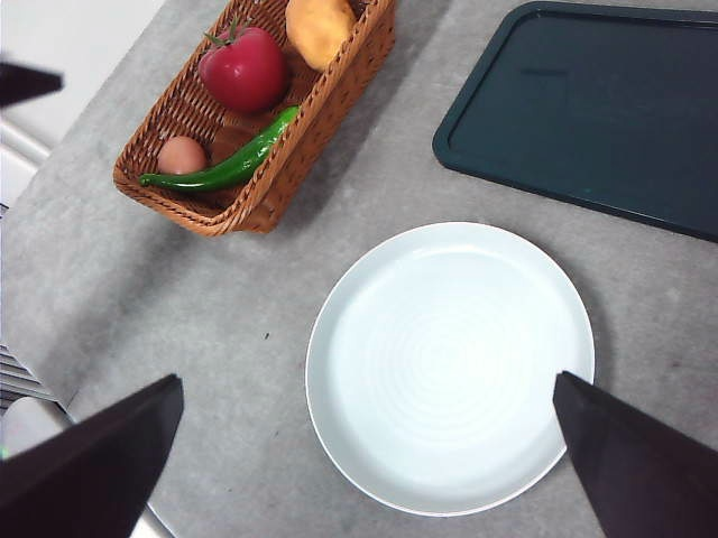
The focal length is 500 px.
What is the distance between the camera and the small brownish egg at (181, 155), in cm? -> The depth is 47.7cm.
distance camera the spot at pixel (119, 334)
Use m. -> Estimated at 0.478m.
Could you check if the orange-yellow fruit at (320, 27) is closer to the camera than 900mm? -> yes
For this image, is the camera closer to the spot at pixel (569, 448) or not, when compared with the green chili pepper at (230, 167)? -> yes
